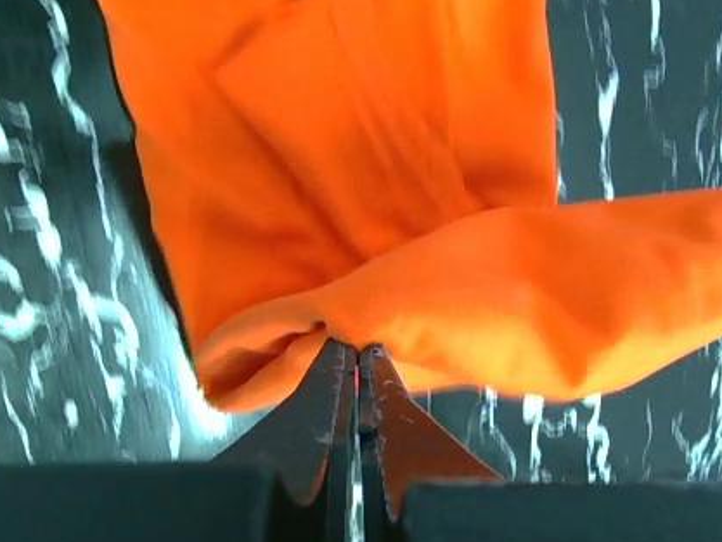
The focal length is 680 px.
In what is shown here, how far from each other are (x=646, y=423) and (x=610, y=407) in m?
0.04

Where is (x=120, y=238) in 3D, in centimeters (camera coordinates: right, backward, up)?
(-10.1, -28.5, 1.4)

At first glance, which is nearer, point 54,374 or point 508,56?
point 54,374

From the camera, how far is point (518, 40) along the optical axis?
0.33 meters

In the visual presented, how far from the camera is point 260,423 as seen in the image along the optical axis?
9.3 centimetres

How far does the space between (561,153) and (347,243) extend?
0.14 meters

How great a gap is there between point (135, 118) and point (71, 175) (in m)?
0.03

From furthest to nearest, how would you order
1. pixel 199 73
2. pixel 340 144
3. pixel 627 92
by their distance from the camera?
pixel 627 92
pixel 340 144
pixel 199 73

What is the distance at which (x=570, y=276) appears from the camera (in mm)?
186

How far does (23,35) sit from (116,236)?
8.4 cm

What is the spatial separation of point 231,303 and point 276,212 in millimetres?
45

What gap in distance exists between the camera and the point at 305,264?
310 mm

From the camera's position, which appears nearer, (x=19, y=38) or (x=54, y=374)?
(x=19, y=38)

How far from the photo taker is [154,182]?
11.04 inches

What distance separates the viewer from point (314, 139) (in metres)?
0.30

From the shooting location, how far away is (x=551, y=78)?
0.35 m

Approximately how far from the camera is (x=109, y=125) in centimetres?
27.2

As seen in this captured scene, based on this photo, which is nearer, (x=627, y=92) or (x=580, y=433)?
(x=627, y=92)

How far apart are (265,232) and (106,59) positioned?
9.6 centimetres

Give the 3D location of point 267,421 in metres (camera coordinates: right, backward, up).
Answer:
(-0.013, -0.094, -0.021)

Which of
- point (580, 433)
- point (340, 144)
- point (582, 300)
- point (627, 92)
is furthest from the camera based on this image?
point (580, 433)

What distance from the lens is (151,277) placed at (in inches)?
11.61

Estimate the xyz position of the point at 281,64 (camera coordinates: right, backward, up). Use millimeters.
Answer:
(-34, -284, 87)
